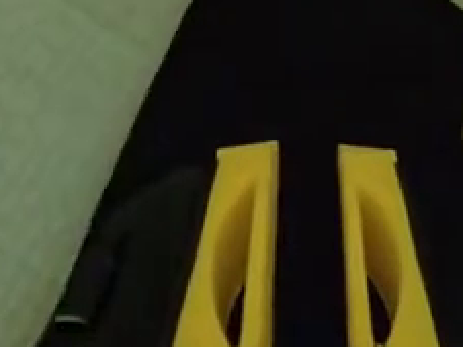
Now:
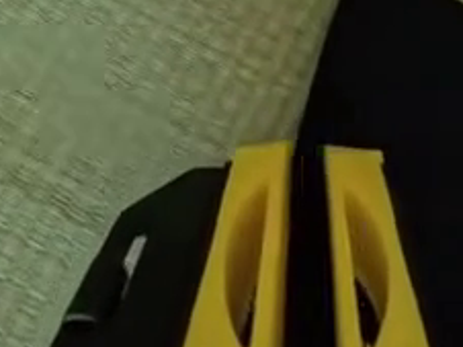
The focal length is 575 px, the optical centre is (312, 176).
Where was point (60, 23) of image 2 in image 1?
out of view
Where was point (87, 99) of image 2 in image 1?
out of view
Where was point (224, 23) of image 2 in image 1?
out of view
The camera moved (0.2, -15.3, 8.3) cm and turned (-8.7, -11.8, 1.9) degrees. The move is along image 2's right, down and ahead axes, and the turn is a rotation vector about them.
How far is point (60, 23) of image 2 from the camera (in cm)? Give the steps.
Match in image 1: out of view, so can't triangulate
Depth by eye ≈ 21.5 cm
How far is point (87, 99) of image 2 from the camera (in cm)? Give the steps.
Match in image 1: out of view, so can't triangulate
Depth by eye ≈ 21.3 cm
